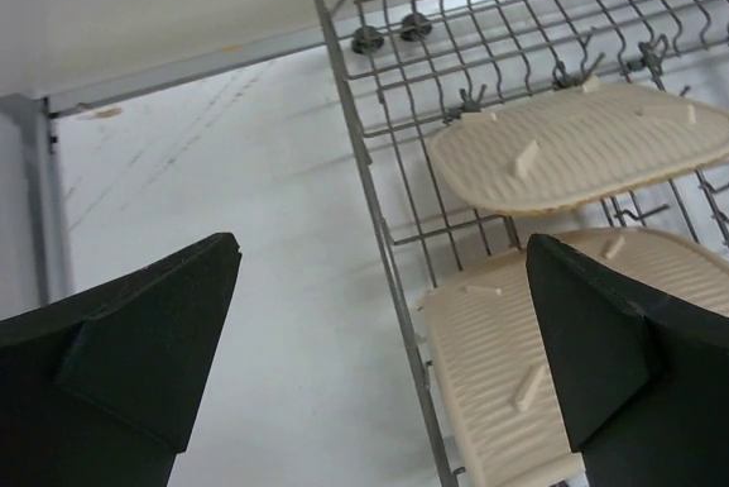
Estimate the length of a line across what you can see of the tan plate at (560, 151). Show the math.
Real span ≈ 19.0 cm
Edges: (448, 182), (710, 106)
Apparent span = √((710 - 448)² + (182 - 106)²) = 273 px
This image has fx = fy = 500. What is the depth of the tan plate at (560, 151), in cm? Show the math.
Depth = focal length · real span / apparent span = 500 · 19.0 / 273 = 34.8 cm
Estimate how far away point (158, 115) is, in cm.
52.6
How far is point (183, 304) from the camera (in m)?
0.110
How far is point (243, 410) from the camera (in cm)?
45.0
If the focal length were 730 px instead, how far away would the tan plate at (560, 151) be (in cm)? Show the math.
Depth = focal length · real span / apparent span = 730 · 19.0 / 273 = 50.8 cm
